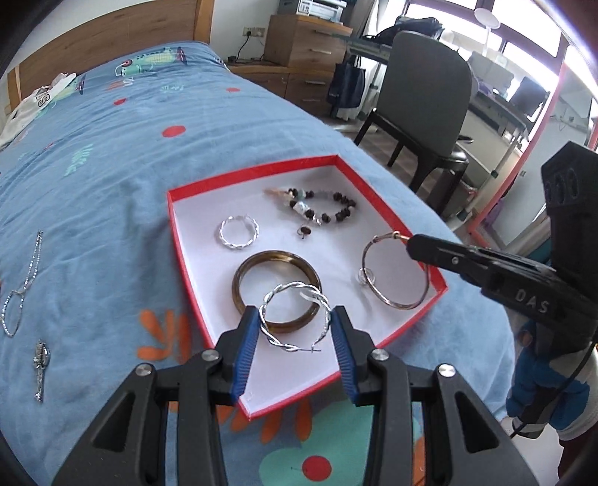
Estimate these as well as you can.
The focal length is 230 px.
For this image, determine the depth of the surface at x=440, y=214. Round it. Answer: 114 cm
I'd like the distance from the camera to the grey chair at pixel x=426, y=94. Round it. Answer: 61 cm
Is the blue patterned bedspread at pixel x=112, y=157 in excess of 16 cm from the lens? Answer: Yes
